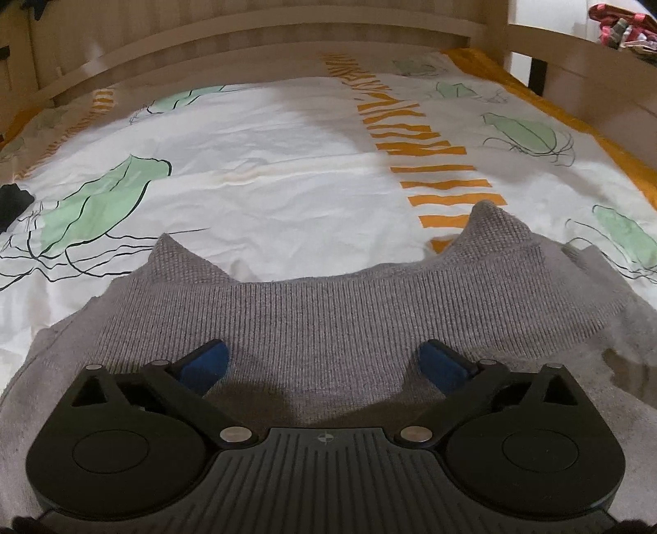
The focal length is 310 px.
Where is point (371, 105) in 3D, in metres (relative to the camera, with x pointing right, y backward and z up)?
(0.075, -0.436, 0.274)

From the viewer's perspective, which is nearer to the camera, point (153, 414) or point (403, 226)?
point (153, 414)

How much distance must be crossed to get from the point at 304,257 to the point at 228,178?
15.4 cm

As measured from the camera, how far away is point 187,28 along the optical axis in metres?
0.69

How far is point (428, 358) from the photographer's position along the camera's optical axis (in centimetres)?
11.2

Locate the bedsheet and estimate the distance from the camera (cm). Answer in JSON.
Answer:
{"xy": [287, 164], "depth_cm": 30.8}

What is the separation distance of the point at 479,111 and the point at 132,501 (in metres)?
0.60

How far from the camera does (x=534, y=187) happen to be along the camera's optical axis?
26.3 centimetres

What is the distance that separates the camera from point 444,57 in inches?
29.17

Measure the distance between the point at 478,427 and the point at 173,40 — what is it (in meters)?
1.20

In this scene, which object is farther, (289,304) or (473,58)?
(473,58)

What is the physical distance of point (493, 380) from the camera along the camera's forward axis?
0.08m

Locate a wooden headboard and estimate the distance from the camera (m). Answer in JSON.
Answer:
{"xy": [267, 19], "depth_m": 0.722}

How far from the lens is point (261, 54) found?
796 millimetres

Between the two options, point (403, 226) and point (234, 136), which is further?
point (234, 136)

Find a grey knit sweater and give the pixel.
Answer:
(328,321)

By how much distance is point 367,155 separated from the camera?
318 millimetres

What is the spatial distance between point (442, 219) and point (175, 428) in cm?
23.0

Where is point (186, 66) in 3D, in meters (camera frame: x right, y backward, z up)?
(-0.476, -0.786, 0.715)

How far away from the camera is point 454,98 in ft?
1.55
